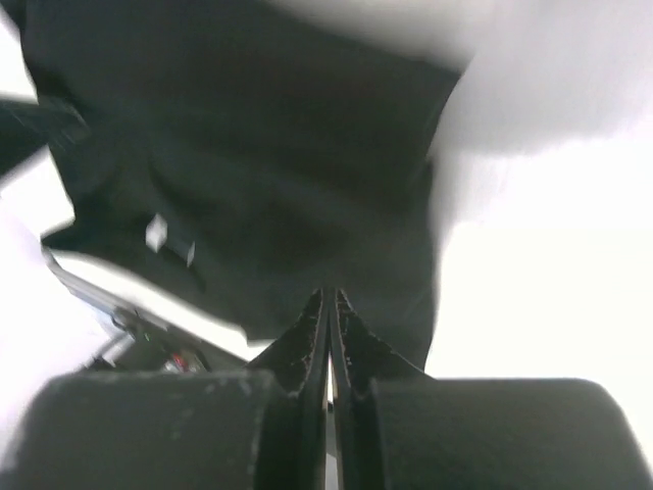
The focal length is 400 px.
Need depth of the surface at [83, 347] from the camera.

Approx. 85.8 cm.

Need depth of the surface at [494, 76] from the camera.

Approx. 14.1 cm.

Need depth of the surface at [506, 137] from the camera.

Approx. 15.3 cm.

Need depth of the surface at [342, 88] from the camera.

Approx. 16.9 cm.

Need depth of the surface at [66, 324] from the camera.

Approx. 81.6 cm.

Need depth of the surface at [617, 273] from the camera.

Approx. 16.5 cm.

